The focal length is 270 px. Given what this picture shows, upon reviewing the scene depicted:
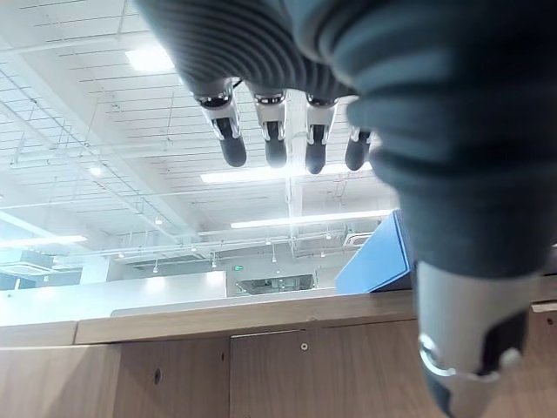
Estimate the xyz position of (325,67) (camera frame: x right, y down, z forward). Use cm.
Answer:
(1.3, -4.8, 8.3)

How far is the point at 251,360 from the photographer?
466 millimetres

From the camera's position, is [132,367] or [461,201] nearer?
[461,201]

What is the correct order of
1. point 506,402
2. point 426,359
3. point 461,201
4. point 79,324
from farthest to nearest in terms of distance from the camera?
point 506,402 → point 79,324 → point 426,359 → point 461,201

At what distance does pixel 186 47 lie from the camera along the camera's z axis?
0.266 feet

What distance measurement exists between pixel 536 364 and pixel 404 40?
60.3cm

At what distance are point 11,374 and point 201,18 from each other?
0.847 ft

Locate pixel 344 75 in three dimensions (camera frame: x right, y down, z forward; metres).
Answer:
(0.013, -0.033, 0.061)

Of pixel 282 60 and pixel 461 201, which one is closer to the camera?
pixel 461 201

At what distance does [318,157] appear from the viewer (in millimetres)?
198

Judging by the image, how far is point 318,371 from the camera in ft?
1.50

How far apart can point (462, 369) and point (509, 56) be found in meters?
0.07

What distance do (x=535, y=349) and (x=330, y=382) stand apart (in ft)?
1.11

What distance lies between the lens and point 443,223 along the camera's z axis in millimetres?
56

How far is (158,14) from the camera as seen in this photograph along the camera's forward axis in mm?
72

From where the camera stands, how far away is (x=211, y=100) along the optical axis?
0.412 feet

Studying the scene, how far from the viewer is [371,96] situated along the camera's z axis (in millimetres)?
56

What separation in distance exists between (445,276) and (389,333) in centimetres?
48.1

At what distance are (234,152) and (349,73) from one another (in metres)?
0.12

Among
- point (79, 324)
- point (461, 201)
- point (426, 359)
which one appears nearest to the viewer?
point (461, 201)

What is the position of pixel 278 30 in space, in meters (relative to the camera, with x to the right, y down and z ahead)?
(-0.002, -0.051, 0.072)

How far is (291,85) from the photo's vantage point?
0.09 meters

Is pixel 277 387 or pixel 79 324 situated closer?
pixel 79 324
